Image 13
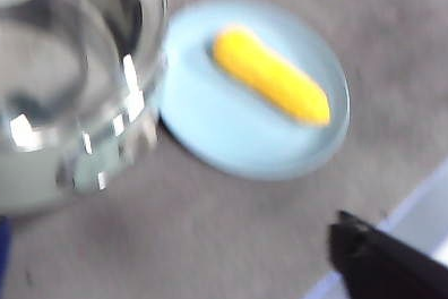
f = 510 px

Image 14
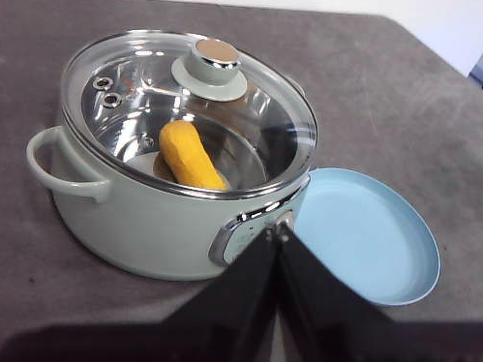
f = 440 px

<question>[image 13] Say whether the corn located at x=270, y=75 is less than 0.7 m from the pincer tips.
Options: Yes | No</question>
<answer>Yes</answer>
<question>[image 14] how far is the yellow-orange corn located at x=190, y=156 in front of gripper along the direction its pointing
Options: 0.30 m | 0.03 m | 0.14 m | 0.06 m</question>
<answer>0.30 m</answer>
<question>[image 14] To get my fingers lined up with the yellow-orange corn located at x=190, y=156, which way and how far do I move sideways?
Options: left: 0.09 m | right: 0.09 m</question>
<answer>left: 0.09 m</answer>
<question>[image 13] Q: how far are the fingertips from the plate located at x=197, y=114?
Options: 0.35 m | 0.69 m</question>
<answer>0.35 m</answer>
